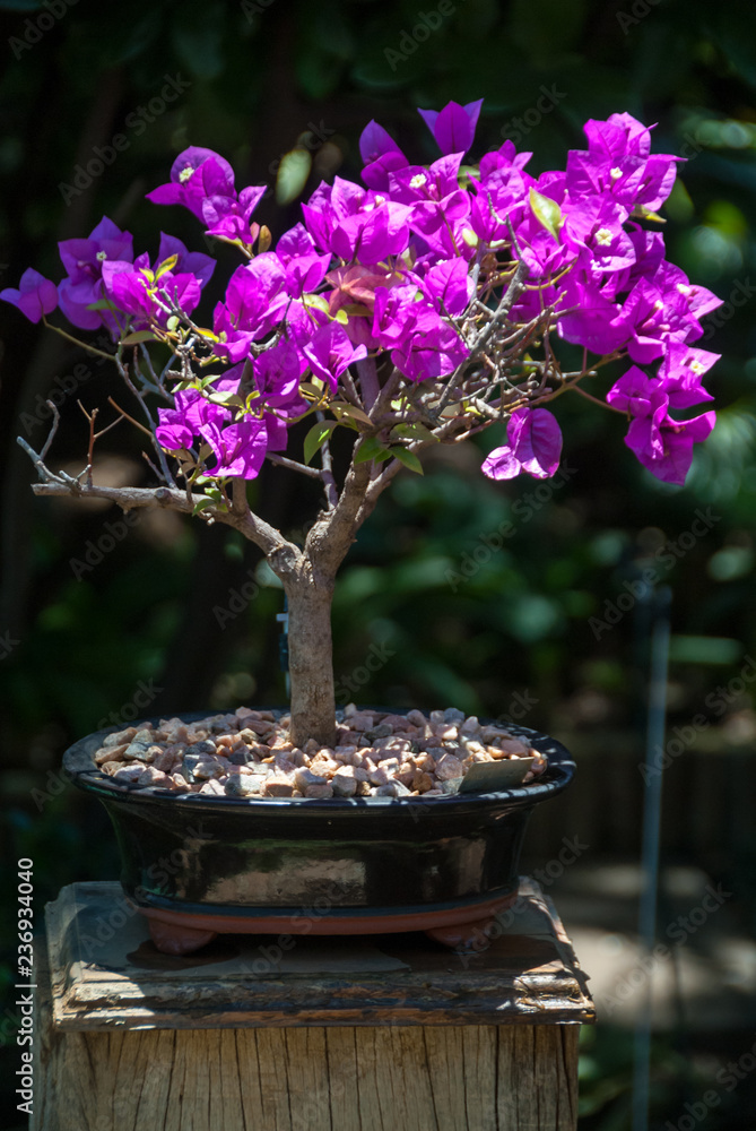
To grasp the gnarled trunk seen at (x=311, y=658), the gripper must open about 1.2 inches.
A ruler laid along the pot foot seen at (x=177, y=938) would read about 1.7 inches.
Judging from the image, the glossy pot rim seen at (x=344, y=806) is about 13.1 inches long.
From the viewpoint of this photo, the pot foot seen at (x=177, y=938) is 46.7 inches away.
